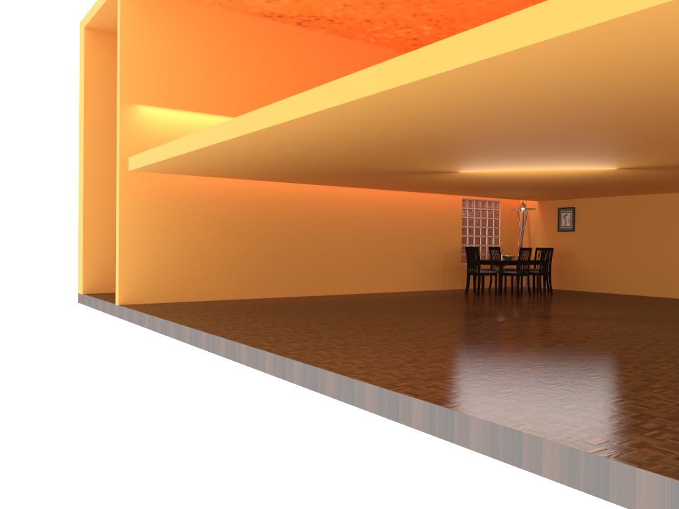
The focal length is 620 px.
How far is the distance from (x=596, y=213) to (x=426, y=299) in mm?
4104

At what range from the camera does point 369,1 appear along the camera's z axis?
8.57m

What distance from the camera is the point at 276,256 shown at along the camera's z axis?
943cm

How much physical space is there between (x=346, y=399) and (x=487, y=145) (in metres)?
2.78

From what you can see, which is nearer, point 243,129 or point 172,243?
point 243,129

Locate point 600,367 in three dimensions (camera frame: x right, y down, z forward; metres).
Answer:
(1.78, 0.77, 4.25)

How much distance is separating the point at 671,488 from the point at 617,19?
5.79 ft

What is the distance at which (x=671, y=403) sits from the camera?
3.30 m

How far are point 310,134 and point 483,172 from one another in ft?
10.4

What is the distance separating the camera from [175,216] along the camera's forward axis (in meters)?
8.51

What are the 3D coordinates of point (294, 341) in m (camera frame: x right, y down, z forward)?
(-0.38, 0.74, 5.22)

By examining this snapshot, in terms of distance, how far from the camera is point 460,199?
11643 mm

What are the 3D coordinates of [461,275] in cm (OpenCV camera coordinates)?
(230, 40, 1170)

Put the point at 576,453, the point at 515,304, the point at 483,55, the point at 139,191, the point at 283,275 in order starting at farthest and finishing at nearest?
the point at 283,275
the point at 515,304
the point at 139,191
the point at 483,55
the point at 576,453

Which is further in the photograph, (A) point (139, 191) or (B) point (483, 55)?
(A) point (139, 191)

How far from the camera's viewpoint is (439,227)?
447 inches

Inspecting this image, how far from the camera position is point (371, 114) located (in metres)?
4.23

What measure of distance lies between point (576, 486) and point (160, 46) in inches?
303

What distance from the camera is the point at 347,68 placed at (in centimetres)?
1011

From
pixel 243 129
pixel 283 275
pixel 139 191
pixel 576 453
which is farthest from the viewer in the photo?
pixel 283 275

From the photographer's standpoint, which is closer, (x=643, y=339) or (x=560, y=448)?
(x=560, y=448)

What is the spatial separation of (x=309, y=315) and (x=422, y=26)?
5100 mm

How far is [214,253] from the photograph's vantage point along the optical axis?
8843 millimetres
